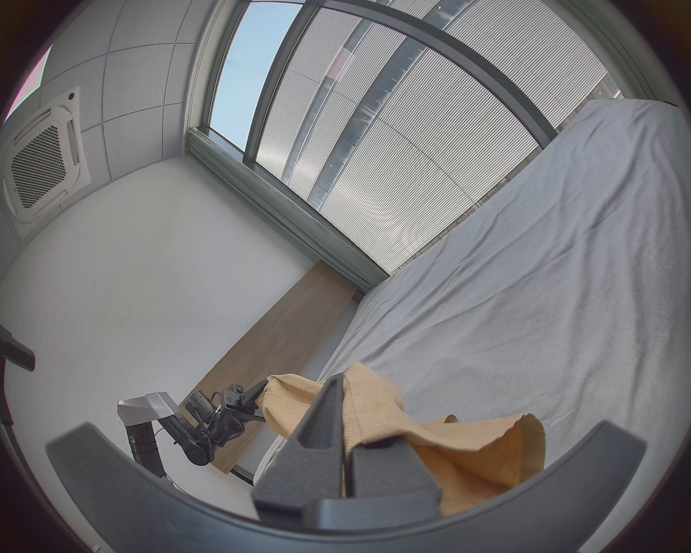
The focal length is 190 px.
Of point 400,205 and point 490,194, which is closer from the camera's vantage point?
point 490,194

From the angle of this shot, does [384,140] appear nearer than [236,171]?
Yes

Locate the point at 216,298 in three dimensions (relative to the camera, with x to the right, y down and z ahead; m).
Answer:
(-0.813, 0.140, 1.035)

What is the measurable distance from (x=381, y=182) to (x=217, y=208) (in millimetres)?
1367

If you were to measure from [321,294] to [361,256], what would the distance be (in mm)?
408

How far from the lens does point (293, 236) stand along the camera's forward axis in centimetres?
150.8

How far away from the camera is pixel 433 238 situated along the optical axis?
1.174 meters

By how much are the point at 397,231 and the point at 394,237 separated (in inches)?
2.03

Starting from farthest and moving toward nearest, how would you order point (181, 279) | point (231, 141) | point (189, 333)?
point (231, 141) > point (181, 279) > point (189, 333)

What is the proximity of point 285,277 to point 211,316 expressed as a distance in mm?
595

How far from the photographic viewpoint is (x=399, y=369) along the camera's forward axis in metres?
0.508

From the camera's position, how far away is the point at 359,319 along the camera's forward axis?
1.198 meters

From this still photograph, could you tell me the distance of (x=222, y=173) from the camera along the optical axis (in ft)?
4.654

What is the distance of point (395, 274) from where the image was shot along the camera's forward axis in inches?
50.13

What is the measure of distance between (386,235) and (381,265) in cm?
26.2

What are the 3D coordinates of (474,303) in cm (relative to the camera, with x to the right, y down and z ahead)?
(34.3, 7.1, 43.5)

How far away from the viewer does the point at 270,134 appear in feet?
4.183

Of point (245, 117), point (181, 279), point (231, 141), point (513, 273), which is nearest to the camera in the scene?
point (513, 273)

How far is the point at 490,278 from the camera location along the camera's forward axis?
43.9cm

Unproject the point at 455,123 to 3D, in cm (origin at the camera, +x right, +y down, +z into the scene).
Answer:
(60.1, -83.4, 75.1)

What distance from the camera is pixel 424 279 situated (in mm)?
820

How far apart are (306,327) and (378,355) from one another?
0.648 metres

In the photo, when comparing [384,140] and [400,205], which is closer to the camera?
[384,140]
